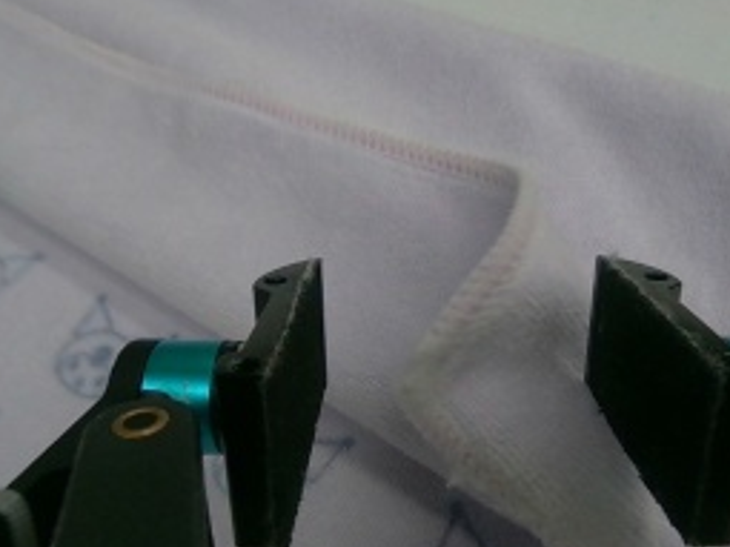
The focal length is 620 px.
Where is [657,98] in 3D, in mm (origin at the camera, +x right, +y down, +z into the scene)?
(76, -46, 159)

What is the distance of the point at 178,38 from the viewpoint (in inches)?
7.87

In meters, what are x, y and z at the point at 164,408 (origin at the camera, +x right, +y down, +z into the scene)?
(-0.022, 0.015, 0.071)

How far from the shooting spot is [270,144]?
0.17 meters

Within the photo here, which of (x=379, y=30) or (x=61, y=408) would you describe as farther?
(x=379, y=30)

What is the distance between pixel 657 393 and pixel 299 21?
16.2 centimetres

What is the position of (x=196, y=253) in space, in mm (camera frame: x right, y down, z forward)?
(-43, -5, 162)

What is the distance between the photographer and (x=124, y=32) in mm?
206

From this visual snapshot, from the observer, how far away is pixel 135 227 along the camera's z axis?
172 mm

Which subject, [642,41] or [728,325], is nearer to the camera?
[728,325]

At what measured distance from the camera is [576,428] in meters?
0.10

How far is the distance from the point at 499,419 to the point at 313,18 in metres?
0.15

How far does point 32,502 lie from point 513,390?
7.4 centimetres

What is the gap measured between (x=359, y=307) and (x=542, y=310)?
0.142 feet

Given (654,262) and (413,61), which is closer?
(654,262)

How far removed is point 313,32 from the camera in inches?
7.66

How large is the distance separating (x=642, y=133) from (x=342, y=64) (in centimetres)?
8.8

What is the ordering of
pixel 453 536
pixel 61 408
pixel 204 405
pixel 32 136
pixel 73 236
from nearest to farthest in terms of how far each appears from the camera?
pixel 204 405 → pixel 453 536 → pixel 61 408 → pixel 73 236 → pixel 32 136

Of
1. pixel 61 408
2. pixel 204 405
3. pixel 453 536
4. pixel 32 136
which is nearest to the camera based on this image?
pixel 204 405

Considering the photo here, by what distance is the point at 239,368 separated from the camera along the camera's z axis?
7.5 centimetres

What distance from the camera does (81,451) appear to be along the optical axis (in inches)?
2.52

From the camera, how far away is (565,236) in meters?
0.14

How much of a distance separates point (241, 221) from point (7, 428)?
73 mm
